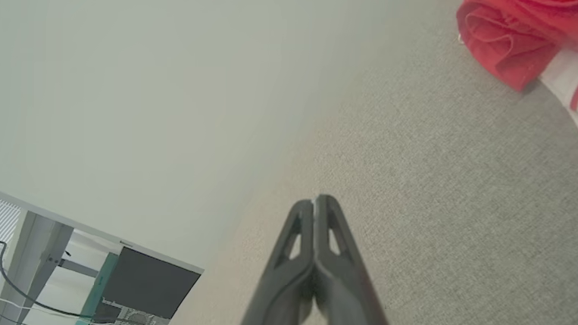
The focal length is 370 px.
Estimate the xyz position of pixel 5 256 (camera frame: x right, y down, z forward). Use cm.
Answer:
(-86.4, 28.8, 115.9)

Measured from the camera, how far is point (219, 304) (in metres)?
0.47

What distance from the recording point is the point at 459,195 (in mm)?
213

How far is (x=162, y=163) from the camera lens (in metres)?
0.94

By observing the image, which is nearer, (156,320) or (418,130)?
(418,130)

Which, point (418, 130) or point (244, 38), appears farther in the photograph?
point (244, 38)

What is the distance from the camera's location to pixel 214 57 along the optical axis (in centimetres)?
80.6

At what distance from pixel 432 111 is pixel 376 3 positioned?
1.870 feet

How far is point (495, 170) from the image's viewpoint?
200 millimetres

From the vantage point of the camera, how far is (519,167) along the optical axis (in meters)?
0.19

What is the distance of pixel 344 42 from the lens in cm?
79.5

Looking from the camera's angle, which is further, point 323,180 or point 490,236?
point 323,180

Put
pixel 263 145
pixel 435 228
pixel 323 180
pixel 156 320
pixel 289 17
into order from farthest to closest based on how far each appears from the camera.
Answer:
pixel 156 320 → pixel 263 145 → pixel 289 17 → pixel 323 180 → pixel 435 228

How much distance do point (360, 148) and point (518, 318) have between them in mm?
198

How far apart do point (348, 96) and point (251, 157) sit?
0.53 m

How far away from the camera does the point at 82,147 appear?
35.71 inches

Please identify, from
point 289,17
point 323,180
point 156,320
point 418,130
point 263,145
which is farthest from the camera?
point 156,320

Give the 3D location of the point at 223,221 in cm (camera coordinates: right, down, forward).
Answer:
(-18.1, 16.5, 103.8)

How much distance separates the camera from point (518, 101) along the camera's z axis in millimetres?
207

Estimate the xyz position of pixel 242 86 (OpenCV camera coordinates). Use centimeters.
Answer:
(-10.4, -16.7, 84.1)

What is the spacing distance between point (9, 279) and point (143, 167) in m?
0.69

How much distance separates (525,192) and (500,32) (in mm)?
94

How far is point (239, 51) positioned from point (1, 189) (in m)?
0.70
